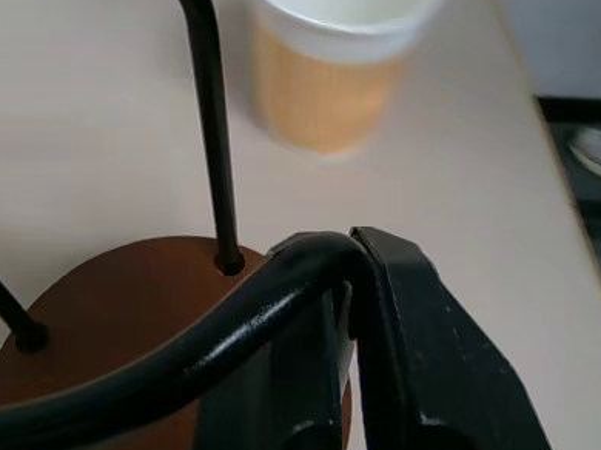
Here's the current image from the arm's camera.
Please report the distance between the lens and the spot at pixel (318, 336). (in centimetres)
6.9 centimetres
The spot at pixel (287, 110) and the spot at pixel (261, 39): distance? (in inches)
1.4 inches
